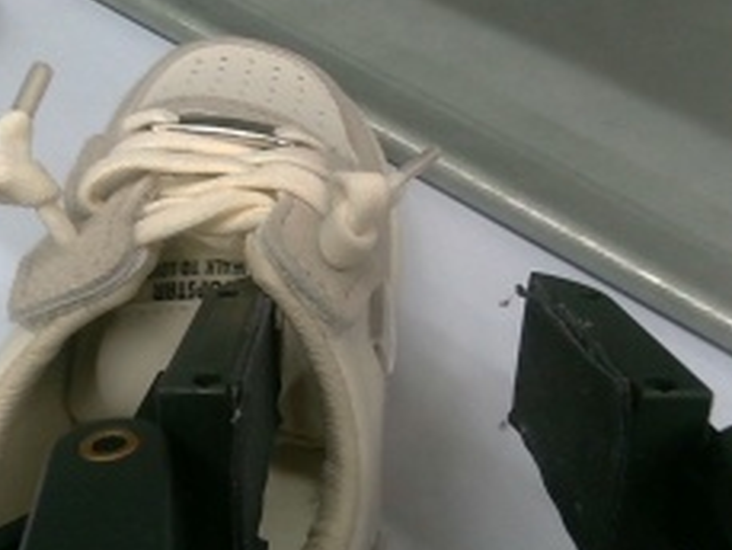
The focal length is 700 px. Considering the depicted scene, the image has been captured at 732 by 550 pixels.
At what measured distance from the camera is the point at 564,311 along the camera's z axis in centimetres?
9.3

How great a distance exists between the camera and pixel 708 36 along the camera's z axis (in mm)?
250

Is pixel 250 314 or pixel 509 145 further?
pixel 509 145

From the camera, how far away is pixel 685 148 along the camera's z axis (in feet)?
0.706

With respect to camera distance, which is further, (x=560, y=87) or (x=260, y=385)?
(x=560, y=87)

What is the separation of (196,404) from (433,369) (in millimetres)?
102

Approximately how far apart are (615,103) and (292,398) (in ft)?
0.563

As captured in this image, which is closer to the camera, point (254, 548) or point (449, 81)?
point (254, 548)

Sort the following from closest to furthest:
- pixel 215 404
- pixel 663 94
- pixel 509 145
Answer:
pixel 215 404
pixel 509 145
pixel 663 94

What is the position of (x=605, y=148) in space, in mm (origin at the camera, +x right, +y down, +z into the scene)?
(71, -37, 211)

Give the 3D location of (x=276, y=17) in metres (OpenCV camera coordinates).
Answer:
(-0.030, -0.084, 0.229)

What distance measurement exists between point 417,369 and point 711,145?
0.124 meters

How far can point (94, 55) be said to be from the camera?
0.212 metres

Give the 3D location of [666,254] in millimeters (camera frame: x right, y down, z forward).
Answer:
(79, -5, 188)

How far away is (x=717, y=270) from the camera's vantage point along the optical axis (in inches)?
7.40

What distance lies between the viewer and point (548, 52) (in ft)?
0.770

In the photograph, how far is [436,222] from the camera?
19.1cm

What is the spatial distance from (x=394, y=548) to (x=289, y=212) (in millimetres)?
80

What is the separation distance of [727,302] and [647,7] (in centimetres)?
12.7

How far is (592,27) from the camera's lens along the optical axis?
24.6 centimetres

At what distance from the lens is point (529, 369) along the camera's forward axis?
3.99 inches

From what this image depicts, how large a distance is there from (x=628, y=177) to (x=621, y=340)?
133 mm

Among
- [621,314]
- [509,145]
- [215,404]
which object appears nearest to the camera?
[215,404]
